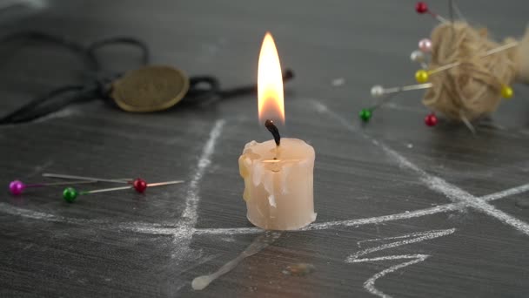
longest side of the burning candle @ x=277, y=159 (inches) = 2
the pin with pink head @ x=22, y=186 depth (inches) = 14
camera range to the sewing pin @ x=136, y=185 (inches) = 14
